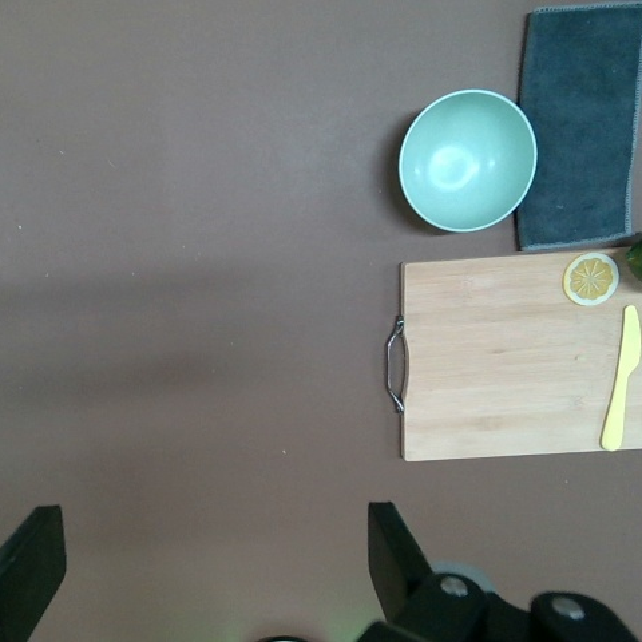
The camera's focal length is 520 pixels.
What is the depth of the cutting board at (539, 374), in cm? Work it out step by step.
Physical size ≈ 23.4 cm
Edge pixels: (536, 255), (541, 453)
Size in the image = √((541 - 536)² + (453 - 255)²) = 198 px
Depth = focal length · physical size / size in the image = 520 · 23.4 / 198 = 61.5 cm
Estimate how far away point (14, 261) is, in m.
0.581
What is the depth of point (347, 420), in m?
0.612
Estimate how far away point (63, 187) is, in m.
0.562
